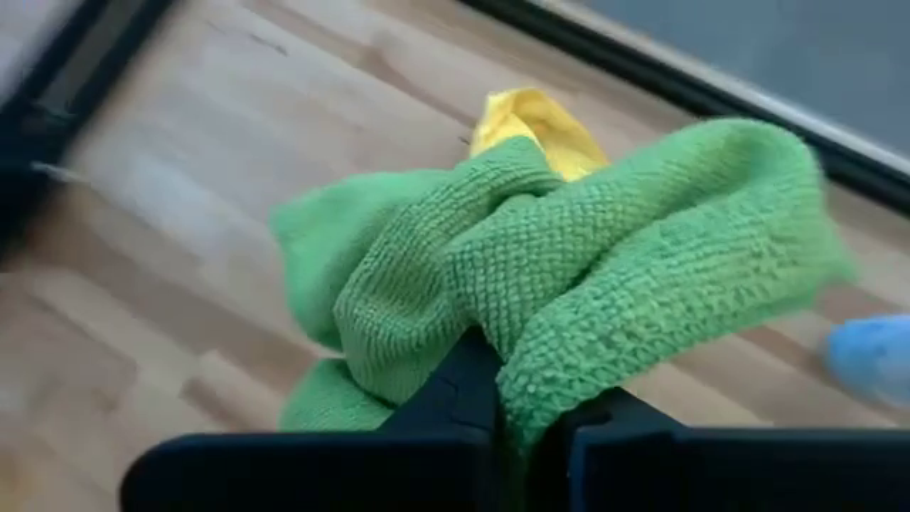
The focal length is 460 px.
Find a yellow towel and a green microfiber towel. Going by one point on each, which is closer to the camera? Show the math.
Yellow towel: pixel (526, 113), depth ~ 35.2 cm
Green microfiber towel: pixel (617, 265), depth ~ 8.3 cm
Comparison: 8.3 < 35.2
Closer to the camera: green microfiber towel
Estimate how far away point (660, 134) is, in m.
0.361
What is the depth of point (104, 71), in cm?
41.6
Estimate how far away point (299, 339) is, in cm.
36.4
